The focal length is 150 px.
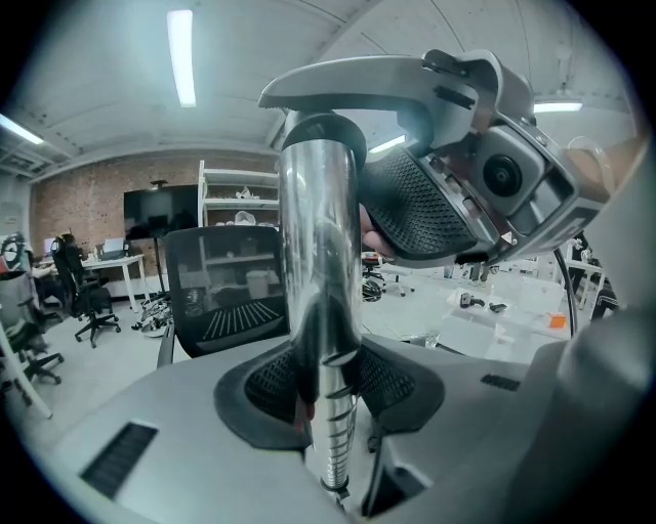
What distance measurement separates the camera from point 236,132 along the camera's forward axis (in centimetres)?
230.7

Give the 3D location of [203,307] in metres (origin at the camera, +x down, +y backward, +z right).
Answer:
(0.180, -0.486, -0.462)

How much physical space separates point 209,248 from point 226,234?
93 mm

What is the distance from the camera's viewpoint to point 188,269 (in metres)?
0.480

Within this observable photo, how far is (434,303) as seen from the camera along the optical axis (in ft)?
6.794

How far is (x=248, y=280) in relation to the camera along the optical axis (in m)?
0.636

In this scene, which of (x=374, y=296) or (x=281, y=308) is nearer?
(x=281, y=308)

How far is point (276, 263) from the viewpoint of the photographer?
0.724 metres

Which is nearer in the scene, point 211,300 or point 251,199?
point 211,300

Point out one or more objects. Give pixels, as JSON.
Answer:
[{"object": "shiny wand", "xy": [320, 246]}]

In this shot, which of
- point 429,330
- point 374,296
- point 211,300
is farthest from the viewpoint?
point 374,296

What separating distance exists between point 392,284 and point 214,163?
4107 millimetres

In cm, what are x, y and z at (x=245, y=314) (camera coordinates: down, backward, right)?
(23.3, -60.0, -34.2)

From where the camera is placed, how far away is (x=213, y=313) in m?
0.509

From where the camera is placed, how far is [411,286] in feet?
9.473

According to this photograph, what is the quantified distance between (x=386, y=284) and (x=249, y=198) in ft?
9.572

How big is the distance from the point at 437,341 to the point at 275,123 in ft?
12.458

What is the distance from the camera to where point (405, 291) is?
8.626ft
